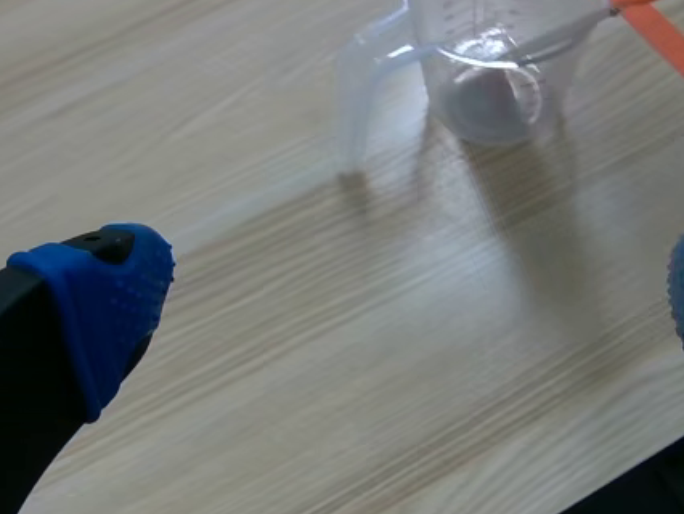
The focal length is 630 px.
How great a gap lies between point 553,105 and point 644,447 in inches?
6.64

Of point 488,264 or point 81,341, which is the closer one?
point 81,341

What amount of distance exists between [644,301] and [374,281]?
0.435 ft

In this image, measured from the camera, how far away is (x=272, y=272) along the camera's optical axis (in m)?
0.34

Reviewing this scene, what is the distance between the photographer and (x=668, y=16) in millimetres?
361

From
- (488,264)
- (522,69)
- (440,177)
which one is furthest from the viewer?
(440,177)

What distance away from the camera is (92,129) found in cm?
39.6

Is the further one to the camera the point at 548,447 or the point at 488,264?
the point at 488,264

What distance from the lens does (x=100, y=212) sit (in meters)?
0.37

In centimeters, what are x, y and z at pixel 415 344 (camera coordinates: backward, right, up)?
(-31.0, 3.6, -4.3)

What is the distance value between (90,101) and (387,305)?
23.7 cm

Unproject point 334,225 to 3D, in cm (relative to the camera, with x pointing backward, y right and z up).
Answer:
(-34.3, -0.4, 1.7)

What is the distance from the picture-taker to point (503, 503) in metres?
0.28

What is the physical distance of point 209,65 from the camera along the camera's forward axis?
40.3cm

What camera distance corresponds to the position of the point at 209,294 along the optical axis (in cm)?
33.9

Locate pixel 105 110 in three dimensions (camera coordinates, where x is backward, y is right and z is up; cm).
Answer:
(-40.1, -14.9, 9.3)

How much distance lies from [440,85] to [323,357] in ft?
0.48

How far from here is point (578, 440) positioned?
0.28m

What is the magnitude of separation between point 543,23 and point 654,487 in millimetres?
348

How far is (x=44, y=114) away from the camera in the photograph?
0.41 m

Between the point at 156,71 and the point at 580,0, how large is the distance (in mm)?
261

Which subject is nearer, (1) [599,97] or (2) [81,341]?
(2) [81,341]

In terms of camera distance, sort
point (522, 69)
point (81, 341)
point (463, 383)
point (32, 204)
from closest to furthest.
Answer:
1. point (81, 341)
2. point (522, 69)
3. point (463, 383)
4. point (32, 204)
